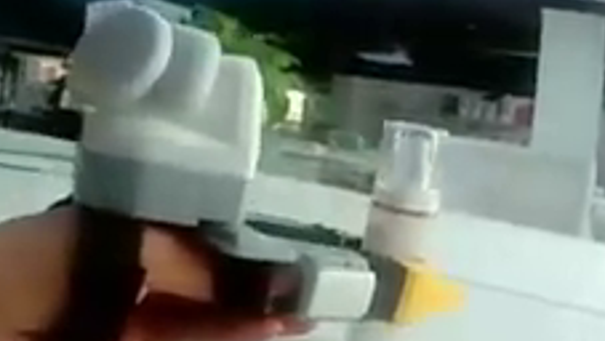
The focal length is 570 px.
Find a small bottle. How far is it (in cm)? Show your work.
Position in the image: (406, 185)
Edges: (376, 185), (439, 197)
Size in pixels = √((439 - 376)² + (197 - 185)²) = 64 px
Actual size ≈ 3.2 cm
Depth = focal length × actual size / size in pixels = 570 × 3.2 / 64 = 28.5 cm
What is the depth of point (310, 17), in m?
5.143
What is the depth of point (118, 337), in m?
0.203
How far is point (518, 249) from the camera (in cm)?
73.6
